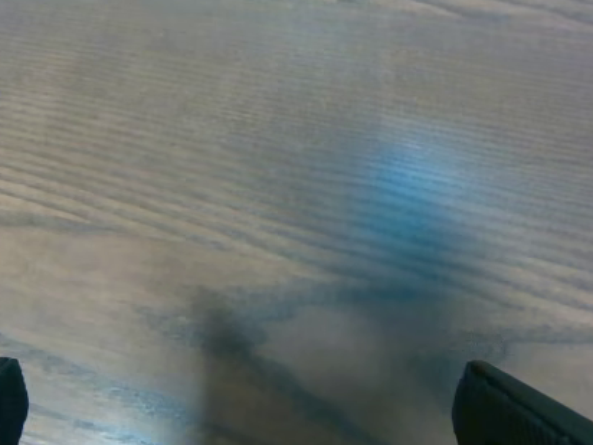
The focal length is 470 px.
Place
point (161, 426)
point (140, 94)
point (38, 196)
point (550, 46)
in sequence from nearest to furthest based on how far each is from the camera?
1. point (161, 426)
2. point (38, 196)
3. point (140, 94)
4. point (550, 46)

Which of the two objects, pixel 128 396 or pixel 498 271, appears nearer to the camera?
pixel 128 396

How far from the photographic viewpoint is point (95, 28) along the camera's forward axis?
0.918 ft

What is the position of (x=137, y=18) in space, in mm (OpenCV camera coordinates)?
(-101, -130, 285)

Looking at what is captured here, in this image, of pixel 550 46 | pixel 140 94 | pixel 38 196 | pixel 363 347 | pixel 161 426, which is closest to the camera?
pixel 161 426

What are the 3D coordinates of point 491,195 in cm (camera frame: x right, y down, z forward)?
(9.4, -1.3, 24.3)

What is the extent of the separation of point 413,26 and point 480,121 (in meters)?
0.076

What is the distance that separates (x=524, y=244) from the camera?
9.13 inches

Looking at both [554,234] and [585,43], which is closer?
[554,234]

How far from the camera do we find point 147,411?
0.613 feet

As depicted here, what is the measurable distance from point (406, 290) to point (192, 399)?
0.105 metres

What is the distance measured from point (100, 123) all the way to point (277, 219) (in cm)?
11.5

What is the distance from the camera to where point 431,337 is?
20.9 centimetres

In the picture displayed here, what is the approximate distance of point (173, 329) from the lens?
20.2cm

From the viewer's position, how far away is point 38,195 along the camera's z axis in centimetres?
22.6

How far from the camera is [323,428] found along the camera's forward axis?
0.190 metres

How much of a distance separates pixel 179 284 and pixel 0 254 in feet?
0.298

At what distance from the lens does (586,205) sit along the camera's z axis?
243 mm

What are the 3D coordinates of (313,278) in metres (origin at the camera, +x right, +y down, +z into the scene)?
(0.007, 0.026, 0.217)

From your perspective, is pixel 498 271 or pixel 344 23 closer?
pixel 498 271

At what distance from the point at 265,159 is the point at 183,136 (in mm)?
47

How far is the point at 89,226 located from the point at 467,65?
0.227 m

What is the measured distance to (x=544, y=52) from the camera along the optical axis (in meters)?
0.287
